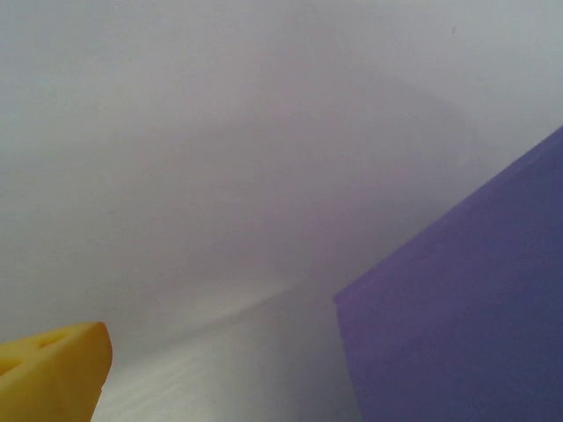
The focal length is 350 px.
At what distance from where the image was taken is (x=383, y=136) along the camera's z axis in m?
0.217

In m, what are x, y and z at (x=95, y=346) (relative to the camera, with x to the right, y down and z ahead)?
(-0.048, 0.036, 0.090)

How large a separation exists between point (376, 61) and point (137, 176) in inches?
6.85

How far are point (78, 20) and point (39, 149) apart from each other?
5.9 cm

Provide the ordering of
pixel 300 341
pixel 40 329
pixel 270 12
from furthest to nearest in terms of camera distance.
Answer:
pixel 270 12 > pixel 300 341 > pixel 40 329

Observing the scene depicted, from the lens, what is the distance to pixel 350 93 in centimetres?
21.1

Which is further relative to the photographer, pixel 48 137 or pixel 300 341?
pixel 300 341

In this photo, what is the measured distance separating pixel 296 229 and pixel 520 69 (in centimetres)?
31.2

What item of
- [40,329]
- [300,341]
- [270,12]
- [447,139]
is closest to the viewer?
[40,329]

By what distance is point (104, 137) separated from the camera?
13.8 centimetres

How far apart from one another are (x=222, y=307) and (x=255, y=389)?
0.124 feet

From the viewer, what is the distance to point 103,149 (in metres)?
0.137

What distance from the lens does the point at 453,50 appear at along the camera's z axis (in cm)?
27.9

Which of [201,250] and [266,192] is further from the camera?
[266,192]

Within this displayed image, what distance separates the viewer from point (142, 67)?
0.496ft

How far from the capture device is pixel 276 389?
0.495 ft

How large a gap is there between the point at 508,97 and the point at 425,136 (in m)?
0.137

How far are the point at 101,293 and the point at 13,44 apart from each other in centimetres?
9.9

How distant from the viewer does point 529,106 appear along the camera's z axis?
0.324 metres

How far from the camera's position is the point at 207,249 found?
14.9 centimetres

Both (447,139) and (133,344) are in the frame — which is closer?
(133,344)

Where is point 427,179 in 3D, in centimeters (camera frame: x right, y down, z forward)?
(9.9, -2.1, 22.9)

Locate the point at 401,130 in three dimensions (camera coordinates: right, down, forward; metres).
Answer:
(0.081, -0.053, 0.227)
